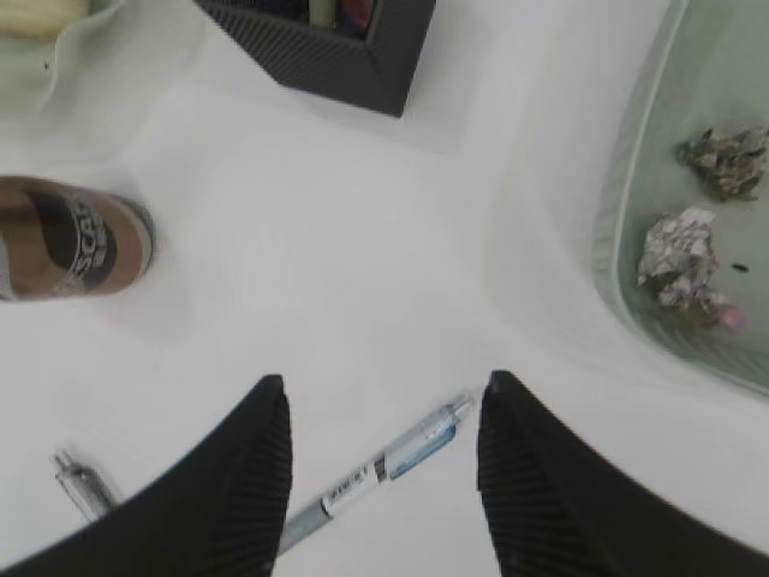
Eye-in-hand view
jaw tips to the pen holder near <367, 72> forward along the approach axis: 15.1 centimeters
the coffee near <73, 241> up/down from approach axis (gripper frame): down: 2.5 centimeters
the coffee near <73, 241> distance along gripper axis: 14.7 centimeters
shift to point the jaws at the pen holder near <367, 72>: left: 0.3 centimeters; up: 4.5 centimeters
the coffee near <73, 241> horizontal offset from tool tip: left: 13.3 centimeters
